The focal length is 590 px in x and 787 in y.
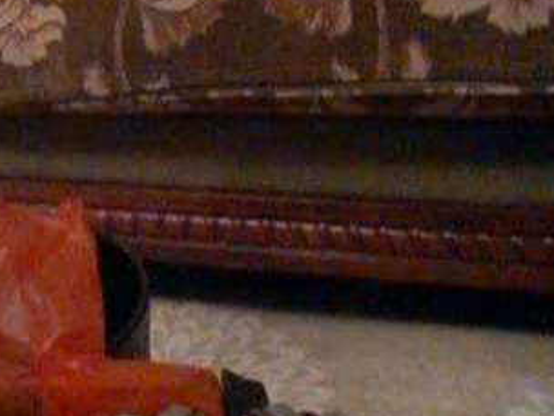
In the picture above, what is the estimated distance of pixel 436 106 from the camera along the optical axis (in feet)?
2.383

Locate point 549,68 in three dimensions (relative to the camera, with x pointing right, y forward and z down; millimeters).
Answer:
(292, 700, -115)

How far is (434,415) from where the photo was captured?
2.438 feet

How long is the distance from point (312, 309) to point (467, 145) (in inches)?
11.58

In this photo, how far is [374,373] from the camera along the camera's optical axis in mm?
811

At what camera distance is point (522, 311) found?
979 mm

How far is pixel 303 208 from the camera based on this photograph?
2.779 feet

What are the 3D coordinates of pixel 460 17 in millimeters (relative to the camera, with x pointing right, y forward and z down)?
(200, 704, -161)

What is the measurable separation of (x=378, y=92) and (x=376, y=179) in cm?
13.9

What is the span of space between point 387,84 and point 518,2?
0.496ft

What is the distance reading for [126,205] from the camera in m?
0.862

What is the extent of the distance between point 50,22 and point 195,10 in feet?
0.643

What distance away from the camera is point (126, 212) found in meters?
0.862

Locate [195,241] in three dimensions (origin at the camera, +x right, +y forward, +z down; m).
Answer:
(-0.121, 0.856, 0.037)

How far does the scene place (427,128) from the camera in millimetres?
818

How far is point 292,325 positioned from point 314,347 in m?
0.059

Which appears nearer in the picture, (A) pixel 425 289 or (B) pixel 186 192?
(B) pixel 186 192

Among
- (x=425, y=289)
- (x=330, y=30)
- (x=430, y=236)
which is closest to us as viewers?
(x=330, y=30)

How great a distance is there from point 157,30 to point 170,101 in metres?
0.069

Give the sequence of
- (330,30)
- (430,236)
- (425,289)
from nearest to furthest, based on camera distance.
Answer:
(330,30)
(430,236)
(425,289)

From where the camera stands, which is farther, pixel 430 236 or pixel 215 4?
pixel 430 236

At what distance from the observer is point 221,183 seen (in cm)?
85.5

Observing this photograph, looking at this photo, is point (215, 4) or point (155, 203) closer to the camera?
point (215, 4)
